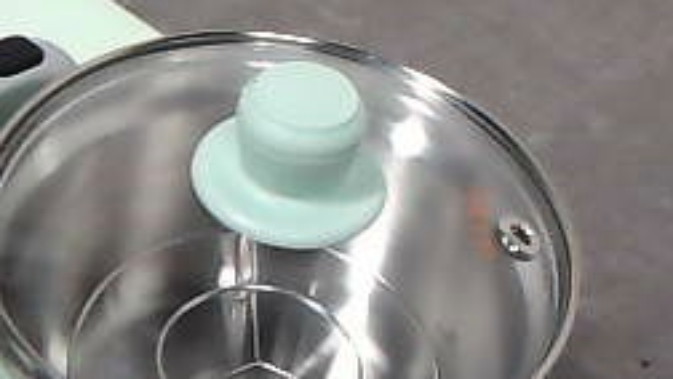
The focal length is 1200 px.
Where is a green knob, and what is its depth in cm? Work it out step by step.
Pixel: (281, 172)
Opposite edges: (258, 76), (306, 245)
Size in pixels = √((306 − 258)² + (245 − 76)²) = 176 px
True size ≈ 4.2 cm
Depth = focal length × true size / size in pixels = 1200 × 4.2 / 176 = 28.6 cm
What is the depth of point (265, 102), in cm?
28.1
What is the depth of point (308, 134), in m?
0.278
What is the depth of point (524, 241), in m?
0.328
